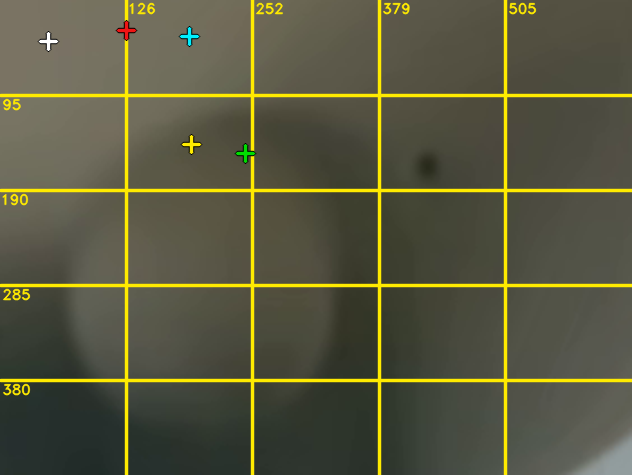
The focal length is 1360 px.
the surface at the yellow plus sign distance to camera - 9.2 centimetres
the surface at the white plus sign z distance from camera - 9.1 centimetres
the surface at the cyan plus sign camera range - 9.0 centimetres
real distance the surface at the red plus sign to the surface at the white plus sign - 0.5 centimetres
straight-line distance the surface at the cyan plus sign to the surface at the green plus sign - 0.9 centimetres
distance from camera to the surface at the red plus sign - 9.0 centimetres
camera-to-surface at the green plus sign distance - 9.3 centimetres
